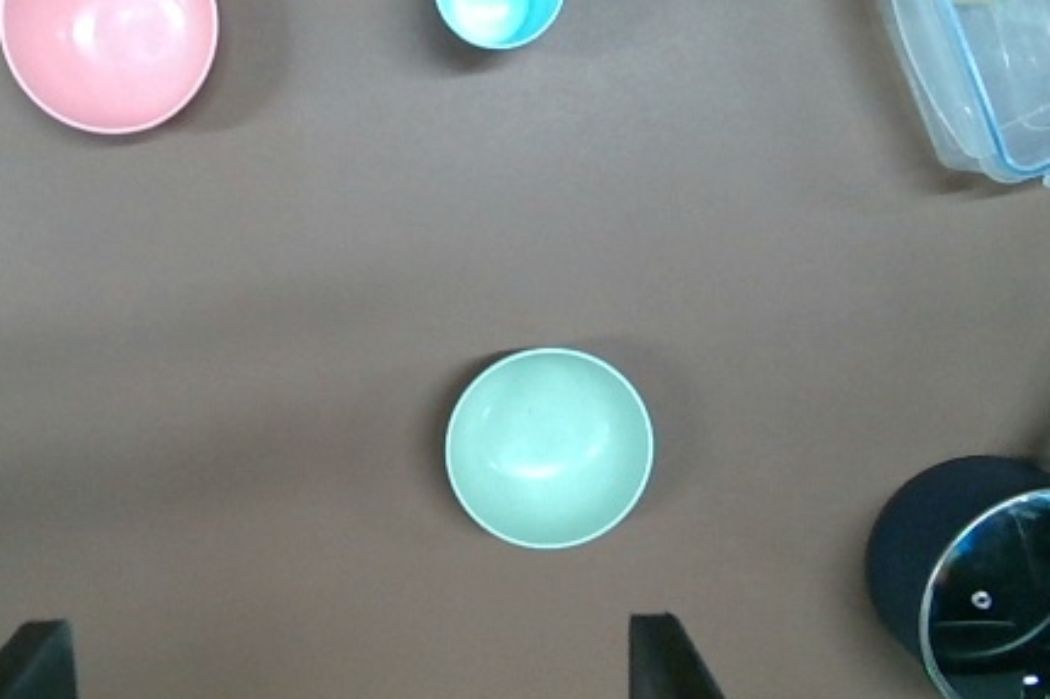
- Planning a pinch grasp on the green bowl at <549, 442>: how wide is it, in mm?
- I'd put it at 139mm.
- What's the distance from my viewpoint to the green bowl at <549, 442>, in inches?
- It's 26.0in away.
